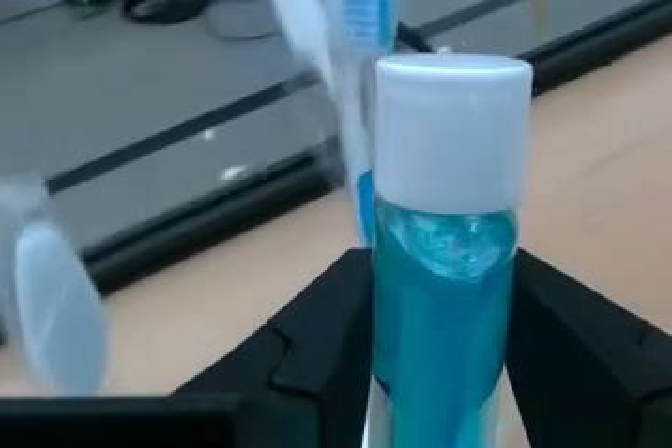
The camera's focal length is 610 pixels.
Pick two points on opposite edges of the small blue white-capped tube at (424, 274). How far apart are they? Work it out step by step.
Actual size ~ 2.0 cm
Endpoints: (374, 273), (511, 276)
Size in pixels = sqrt((511 - 374)**2 + (276 - 273)**2) = 137 px
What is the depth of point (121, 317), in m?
0.287
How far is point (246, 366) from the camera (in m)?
0.065
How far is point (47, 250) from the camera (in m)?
0.107
